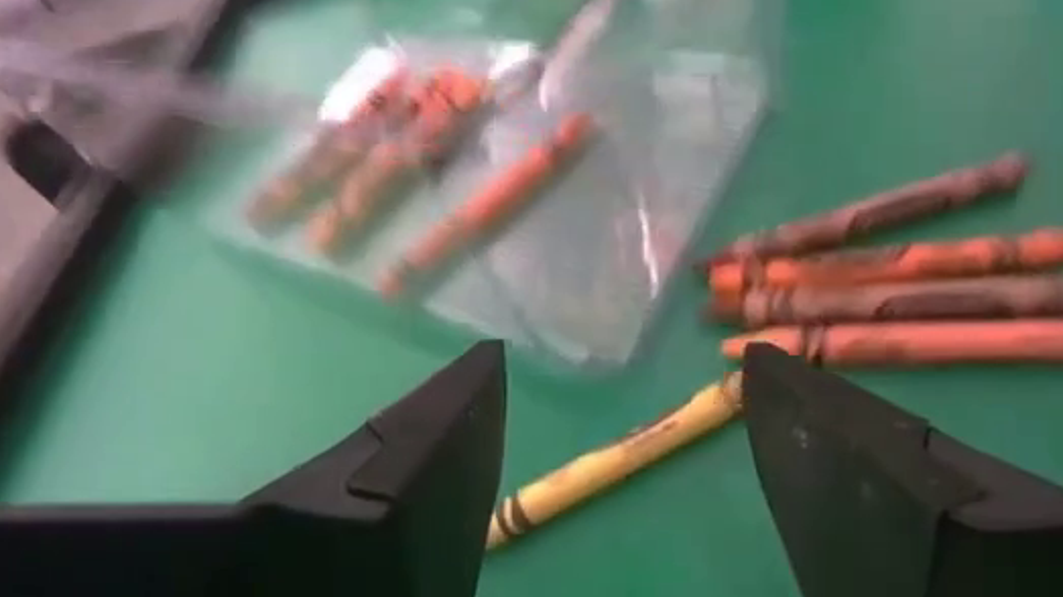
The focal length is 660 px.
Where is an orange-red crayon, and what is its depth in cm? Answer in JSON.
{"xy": [501, 200], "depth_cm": 21.9}
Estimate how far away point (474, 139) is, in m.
0.25
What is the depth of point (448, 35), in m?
0.31
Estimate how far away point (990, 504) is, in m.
0.06
